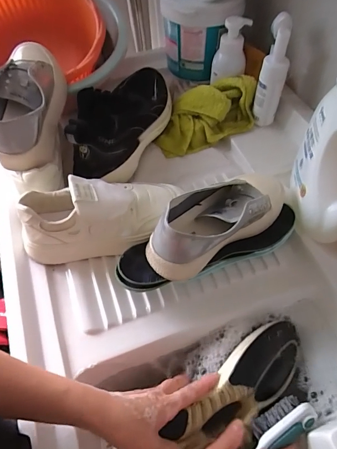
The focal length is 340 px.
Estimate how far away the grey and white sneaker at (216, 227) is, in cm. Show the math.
Edges: (150, 265), (279, 181)
True span parallel to the image plane ≈ 22.3 cm
Apparent span = √((279 - 150)² + (265 - 181)²) = 154 px
Depth = focal length · true span / apparent span = 340 · 22.3 / 154 = 49.2 cm
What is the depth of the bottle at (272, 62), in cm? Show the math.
Edges: (288, 12), (259, 126)
True span parallel to the image plane ≈ 21.8 cm
Apparent span = √((288 - 259)² + (126 - 12)²) = 118 px
Depth = focal length · true span / apparent span = 340 · 21.8 / 118 = 62.8 cm
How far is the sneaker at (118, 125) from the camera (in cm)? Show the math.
Edges: (126, 77), (126, 182)
True span parallel to the image plane ≈ 19.8 cm
Apparent span = 182 - 77 = 105 px
Depth = focal length · true span / apparent span = 340 · 19.8 / 105 = 64.1 cm
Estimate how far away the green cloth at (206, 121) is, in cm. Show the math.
Edges: (155, 141), (252, 104)
True span parallel to the image plane ≈ 20.9 cm
Apparent span = √((252 - 155)² + (141 - 104)²) = 104 px
Depth = focal length · true span / apparent span = 340 · 20.9 / 104 = 68.3 cm
